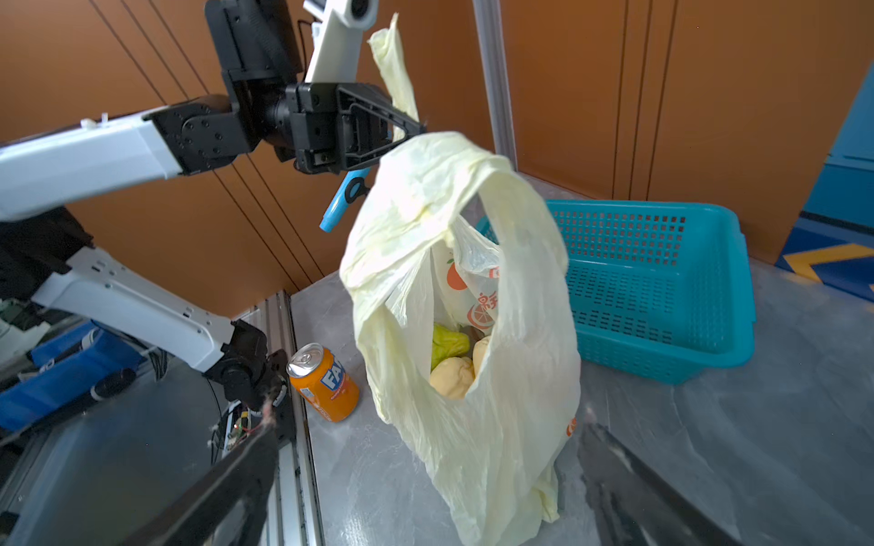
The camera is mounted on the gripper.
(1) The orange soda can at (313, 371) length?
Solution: 12.2 centimetres.
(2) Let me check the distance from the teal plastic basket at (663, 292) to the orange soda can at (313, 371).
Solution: 53.7 centimetres.
